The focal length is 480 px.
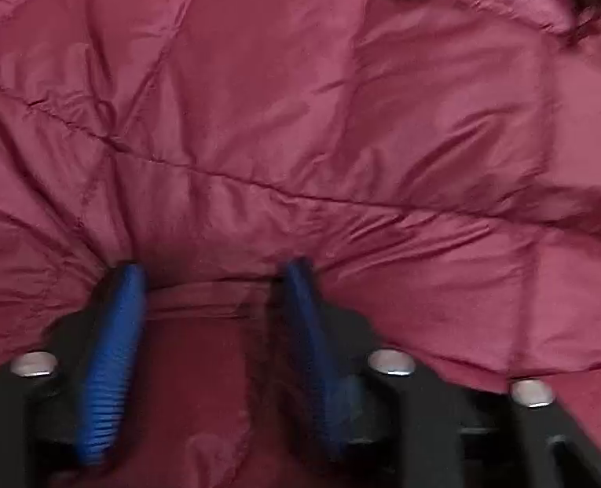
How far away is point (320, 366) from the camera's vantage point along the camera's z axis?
0.278 ft

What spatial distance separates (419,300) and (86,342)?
0.078 m

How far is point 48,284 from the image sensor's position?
0.108 m

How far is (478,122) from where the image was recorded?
0.133 metres

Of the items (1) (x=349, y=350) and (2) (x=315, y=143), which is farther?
(2) (x=315, y=143)

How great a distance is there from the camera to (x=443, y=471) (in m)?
0.060

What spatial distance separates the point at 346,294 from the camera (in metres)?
0.120

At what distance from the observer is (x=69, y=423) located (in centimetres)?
6.5

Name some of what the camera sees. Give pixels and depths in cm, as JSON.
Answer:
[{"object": "maroon quilted puffer jacket", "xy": [212, 75], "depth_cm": 12.8}]

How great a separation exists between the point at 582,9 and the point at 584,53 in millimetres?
68

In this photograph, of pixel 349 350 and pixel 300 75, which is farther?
pixel 300 75

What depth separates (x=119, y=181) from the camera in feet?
0.386

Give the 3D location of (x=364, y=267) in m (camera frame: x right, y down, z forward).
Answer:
(0.016, 0.006, 0.123)

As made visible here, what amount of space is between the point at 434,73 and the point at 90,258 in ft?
0.367

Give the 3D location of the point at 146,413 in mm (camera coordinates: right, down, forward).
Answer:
(-32, 39, 98)

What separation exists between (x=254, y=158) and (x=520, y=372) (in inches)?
3.59

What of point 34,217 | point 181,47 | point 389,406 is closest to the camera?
point 389,406

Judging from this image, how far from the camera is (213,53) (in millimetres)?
130
